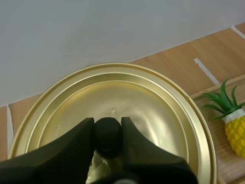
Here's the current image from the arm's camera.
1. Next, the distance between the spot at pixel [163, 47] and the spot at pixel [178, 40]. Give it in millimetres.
43
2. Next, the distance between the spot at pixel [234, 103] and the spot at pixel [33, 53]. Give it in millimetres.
354
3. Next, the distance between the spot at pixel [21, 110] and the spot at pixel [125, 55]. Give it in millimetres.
266
